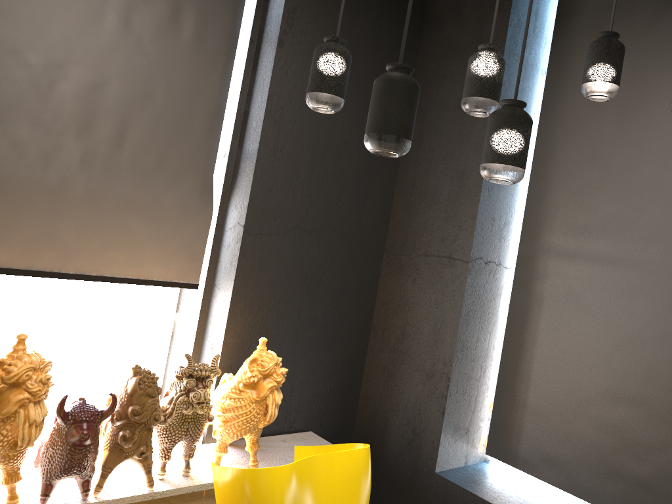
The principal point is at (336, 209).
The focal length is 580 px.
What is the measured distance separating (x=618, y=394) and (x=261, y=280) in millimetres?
1989

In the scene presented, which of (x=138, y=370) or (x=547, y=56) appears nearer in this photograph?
(x=138, y=370)

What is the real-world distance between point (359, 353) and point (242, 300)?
101 centimetres

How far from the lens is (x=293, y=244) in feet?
11.0

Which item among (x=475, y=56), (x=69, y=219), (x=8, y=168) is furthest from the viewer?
(x=69, y=219)

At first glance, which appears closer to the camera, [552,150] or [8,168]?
[8,168]

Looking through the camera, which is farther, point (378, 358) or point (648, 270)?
point (378, 358)

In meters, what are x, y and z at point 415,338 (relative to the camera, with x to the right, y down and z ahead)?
(0.48, 0.79, 3.55)

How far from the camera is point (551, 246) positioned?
11.3 ft

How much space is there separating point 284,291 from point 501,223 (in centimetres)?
137

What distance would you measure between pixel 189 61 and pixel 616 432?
297 cm

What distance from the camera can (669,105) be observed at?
121 inches

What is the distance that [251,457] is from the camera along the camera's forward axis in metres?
2.83

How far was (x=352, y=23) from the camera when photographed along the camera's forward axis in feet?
11.5

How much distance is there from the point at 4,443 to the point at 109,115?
1.52 m

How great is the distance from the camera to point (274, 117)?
3208mm

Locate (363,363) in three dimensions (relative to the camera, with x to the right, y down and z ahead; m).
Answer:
(0.18, 1.01, 3.82)

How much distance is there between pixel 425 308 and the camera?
353cm

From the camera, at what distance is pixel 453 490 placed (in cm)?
319

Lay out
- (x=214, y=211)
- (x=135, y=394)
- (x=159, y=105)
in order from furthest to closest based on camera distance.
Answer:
(x=214, y=211) → (x=159, y=105) → (x=135, y=394)

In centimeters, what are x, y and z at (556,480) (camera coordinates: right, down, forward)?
(122, 149, 320)

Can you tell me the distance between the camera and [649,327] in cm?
298

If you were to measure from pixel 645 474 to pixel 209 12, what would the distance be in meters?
3.27
